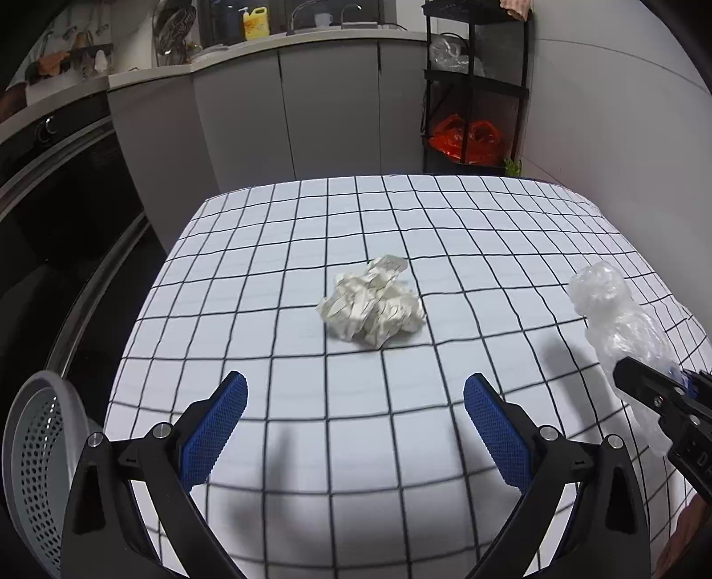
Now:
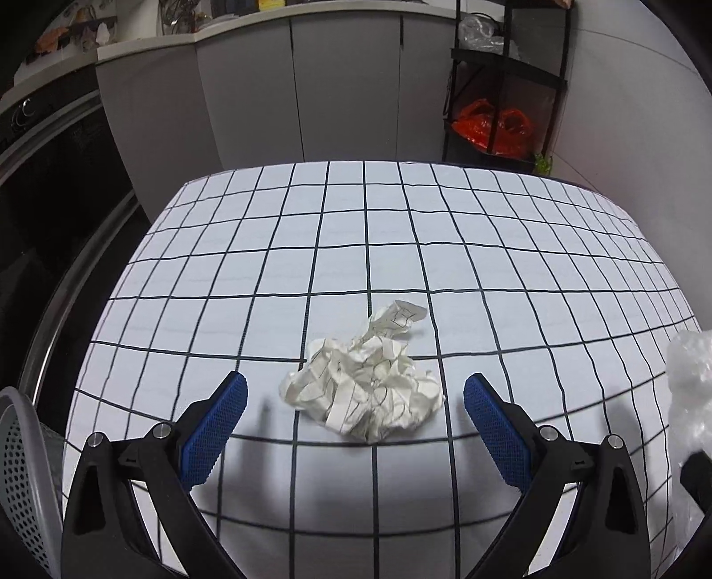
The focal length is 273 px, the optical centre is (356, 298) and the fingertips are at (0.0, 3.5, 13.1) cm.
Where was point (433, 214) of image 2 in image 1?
[410, 212]
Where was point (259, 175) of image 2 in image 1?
[273, 190]
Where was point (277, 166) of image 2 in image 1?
[286, 183]
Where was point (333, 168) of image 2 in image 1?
[332, 183]
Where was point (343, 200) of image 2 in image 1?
[342, 207]
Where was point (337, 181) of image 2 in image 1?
[335, 192]
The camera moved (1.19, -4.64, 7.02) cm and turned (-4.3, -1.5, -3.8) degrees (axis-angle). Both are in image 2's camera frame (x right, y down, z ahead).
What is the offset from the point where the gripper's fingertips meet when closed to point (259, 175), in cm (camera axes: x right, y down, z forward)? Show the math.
In image 1: (273, 190)
Lens distortion: too large to triangulate
Estimated depth ≈ 27.6 cm
Right of the camera ≈ -11.0 cm
Down from the camera ≈ -14.0 cm
From the fingertips = (right, down, depth) - fingertips = (-11.0, -14.0, 27.6) - (0.0, 3.5, 13.1) = (-11.0, -17.5, 14.5) cm
Between the fingers? no
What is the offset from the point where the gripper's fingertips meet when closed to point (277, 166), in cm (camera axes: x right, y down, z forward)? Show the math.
In image 1: (286, 183)
Lens distortion: too large to triangulate
Estimated depth ≈ 28.4 cm
Right of the camera ≈ -9.3 cm
Down from the camera ≈ -15.4 cm
From the fingertips = (right, down, depth) - fingertips = (-9.3, -15.4, 28.4) - (0.0, 3.5, 13.1) = (-9.3, -18.9, 15.3) cm
Between the fingers? no
